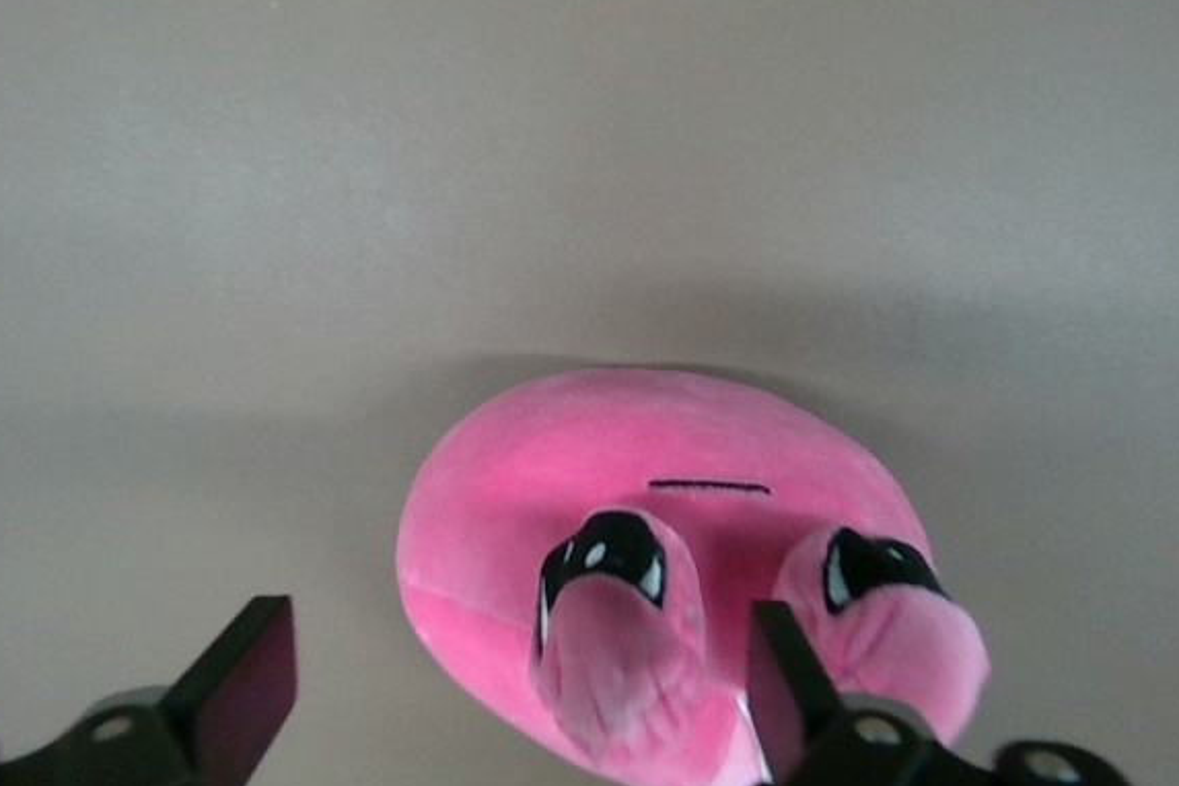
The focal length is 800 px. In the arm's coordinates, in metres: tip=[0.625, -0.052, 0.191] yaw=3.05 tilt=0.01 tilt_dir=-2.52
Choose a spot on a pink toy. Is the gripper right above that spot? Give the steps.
Pink toy: pixel (597, 527)
Where the gripper would land: (531, 553)
Gap right in the picture ≈ 0.018 m
Gap up in the picture ≈ 0.017 m
Picture right, in the arm's axes = (cos(yaw), sin(yaw)) = (cos(3.05), sin(3.05)) = (-0.996, 0.091)
Picture up, in the arm's axes = (-sin(yaw), cos(yaw)) = (-0.091, -0.996)
Move = gap right · picture right + gap up · picture up = 0.018 · (-0.996, 0.091) + 0.017 · (-0.091, -0.996) = (-0.019, -0.015) m
Goal = tip + move = (0.625, -0.052) + (-0.019, -0.015) = (0.606, -0.067) m
Distance to move = √((-0.019)² + (-0.015)²) = 0.024 m
Lined up (within 0.02 m)? 0.024 ≥ 0.02, so no
